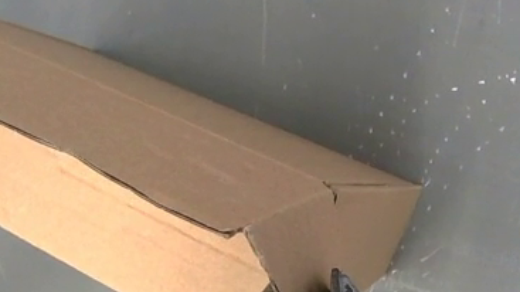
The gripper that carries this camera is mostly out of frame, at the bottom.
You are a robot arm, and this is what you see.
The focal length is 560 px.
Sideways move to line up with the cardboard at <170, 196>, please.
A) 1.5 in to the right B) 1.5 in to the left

B) 1.5 in to the left

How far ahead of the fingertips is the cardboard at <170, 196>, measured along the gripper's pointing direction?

0.7 in.

